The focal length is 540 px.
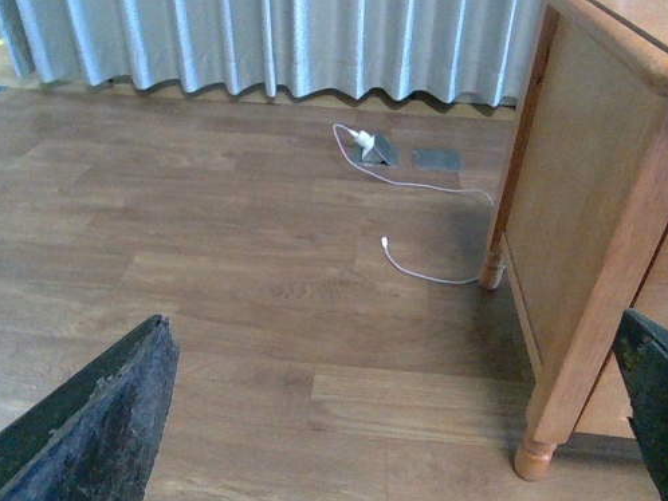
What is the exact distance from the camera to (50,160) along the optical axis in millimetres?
1428

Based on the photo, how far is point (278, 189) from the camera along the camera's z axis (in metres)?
1.31

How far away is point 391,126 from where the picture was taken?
168.7 centimetres

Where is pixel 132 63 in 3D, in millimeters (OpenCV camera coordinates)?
(-672, -623, 1754)

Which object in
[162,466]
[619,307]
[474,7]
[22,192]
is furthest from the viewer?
[474,7]

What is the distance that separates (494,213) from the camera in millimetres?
929

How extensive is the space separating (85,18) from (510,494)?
1.78 meters

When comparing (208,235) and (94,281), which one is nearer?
(94,281)

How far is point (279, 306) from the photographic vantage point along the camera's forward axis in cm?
96.0

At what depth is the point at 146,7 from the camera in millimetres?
1665

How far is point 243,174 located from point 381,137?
1.510 feet

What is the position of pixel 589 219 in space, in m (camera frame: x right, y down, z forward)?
(0.243, -0.030, 0.505)

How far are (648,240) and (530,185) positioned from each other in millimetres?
327

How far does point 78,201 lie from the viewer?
1.25m

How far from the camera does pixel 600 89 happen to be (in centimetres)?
49.3

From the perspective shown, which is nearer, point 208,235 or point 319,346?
point 319,346

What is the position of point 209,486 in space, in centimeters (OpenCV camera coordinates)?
(-15.4, 29.4, 67.3)

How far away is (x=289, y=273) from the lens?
103.7 cm

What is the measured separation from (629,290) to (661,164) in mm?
125

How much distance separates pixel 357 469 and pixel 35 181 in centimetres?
110.6

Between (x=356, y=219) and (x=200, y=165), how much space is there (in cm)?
48.3

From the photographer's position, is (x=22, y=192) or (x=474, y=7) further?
(x=474, y=7)

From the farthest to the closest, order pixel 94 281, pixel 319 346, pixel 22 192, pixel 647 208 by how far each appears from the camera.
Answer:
pixel 22 192 → pixel 94 281 → pixel 319 346 → pixel 647 208
